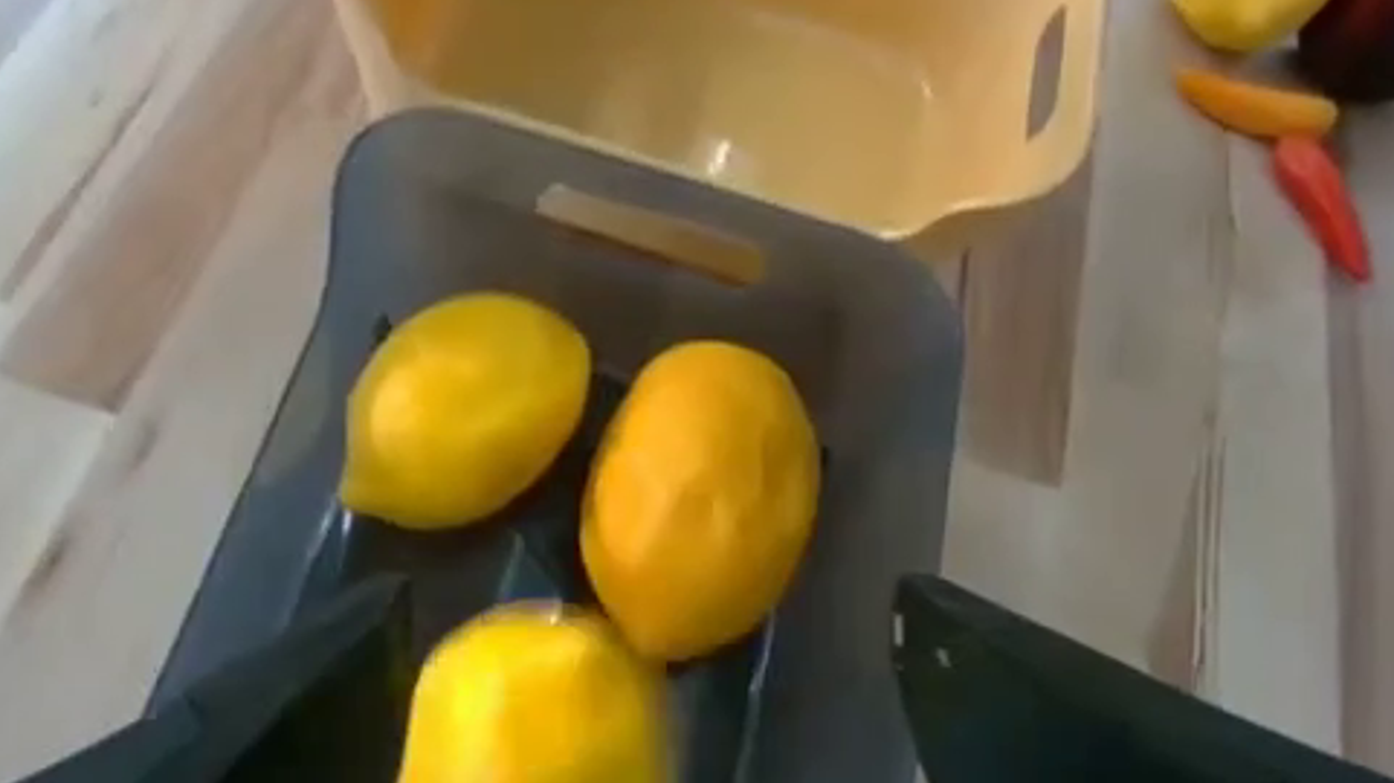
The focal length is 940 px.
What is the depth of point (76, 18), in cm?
30.4
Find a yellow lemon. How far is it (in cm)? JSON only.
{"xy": [468, 395], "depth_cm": 21.8}
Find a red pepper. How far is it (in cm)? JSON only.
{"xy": [1311, 178], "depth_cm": 33.4}
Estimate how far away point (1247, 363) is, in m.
0.31
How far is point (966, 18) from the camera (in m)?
0.31
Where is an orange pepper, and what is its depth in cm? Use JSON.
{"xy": [1273, 114], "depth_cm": 34.3}
